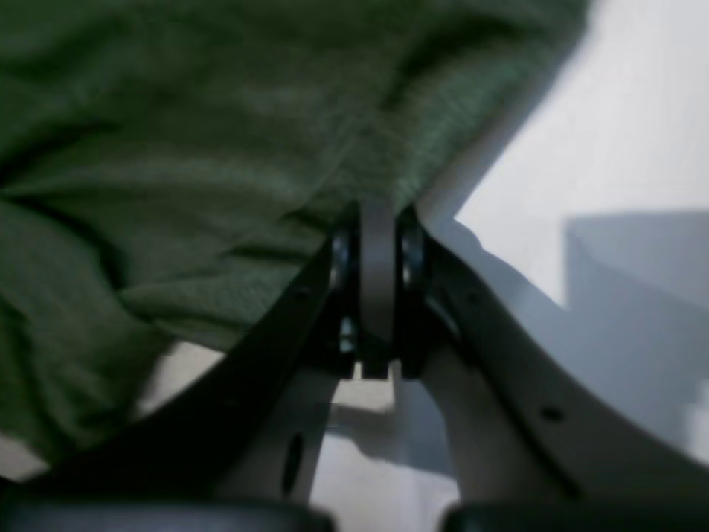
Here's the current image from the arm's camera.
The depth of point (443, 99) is 4.1 inches.
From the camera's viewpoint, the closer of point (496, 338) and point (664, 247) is point (496, 338).
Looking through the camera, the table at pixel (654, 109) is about 3.3 inches away.
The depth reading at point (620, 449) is 1.9 inches.
